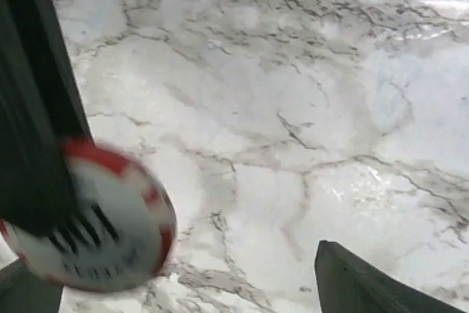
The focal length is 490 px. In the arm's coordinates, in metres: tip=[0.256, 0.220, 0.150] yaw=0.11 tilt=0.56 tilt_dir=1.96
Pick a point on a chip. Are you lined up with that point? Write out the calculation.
Chip: at (96, 224)
Spot straight below the gripper: (241, 144)
Gap right in the image ≈ -0.010 m
Gap up in the image ≈ 0.026 m (measured in the arm's xy plane; from this camera angle, the point appears below the landing spot)
Image right, in the arm's axes = (cos(yaw), sin(yaw)) = (cos(0.11), sin(0.11)) = (0.994, 0.110)
Image up, in the arm's axes = (-sin(yaw), cos(yaw)) = (-0.110, 0.994)
Move = gap right · image right + gap up · image up = -0.010 · (0.994, 0.110) + 0.026 · (-0.110, 0.994) = (-0.013, 0.025) m
Goal = tip + move = (0.256, 0.220) + (-0.013, 0.025) = (0.243, 0.245) m
Distance to move = √((-0.013)² + 0.025²) = 0.028 m
Lined up (within 0.02 m)? 0.028 ≥ 0.02, so no
